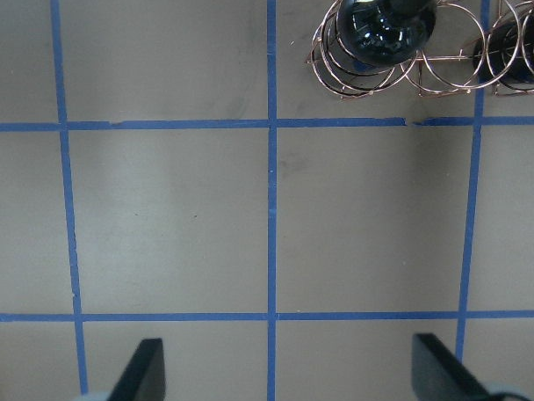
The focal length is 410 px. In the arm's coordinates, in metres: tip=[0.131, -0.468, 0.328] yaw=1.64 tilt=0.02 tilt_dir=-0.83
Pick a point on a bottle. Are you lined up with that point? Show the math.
Bottle: pixel (386, 21)
Going straight down, the gripper lands at: (271, 213)
Gap right in the image ~ 0.077 m
Gap up in the image ~ 0.163 m
Image right, in the arm's axes = (cos(yaw), sin(yaw)) = (cos(1.64), sin(1.64)) = (-0.069, 0.998)
Image up, in the arm's axes = (-sin(yaw), cos(yaw)) = (-0.998, -0.069)
Move = gap right * image right + gap up * image up = 0.077 * (-0.069, 0.998) + 0.163 * (-0.998, -0.069) = (-0.168, 0.066) m
New position = tip + move = (0.131, -0.468) + (-0.168, 0.066) = (-0.037, -0.402) m
Length of the move = sqrt((-0.168)**2 + 0.066**2) = 0.180 m
Lined up (within 0.02 m)? 0.180 >= 0.02, so no
